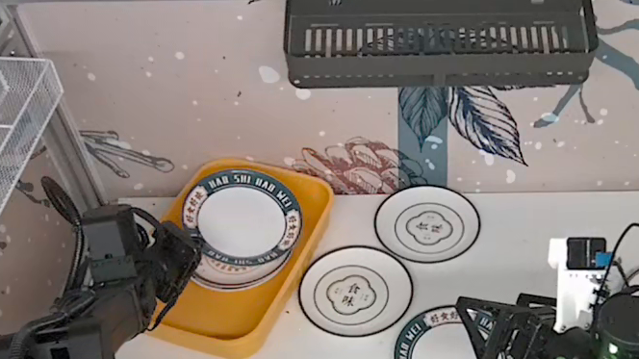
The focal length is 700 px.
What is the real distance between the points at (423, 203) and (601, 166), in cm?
31.9
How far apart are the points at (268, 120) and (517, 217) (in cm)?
45.0
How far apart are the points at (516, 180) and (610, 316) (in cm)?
69.8
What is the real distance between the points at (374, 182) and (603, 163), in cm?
40.3
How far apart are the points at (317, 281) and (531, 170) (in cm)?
42.9
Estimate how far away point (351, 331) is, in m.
1.04
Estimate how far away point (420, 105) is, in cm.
113.5
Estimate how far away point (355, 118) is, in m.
1.15
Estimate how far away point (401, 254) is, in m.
1.14
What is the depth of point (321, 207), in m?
1.13
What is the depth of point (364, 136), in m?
1.18
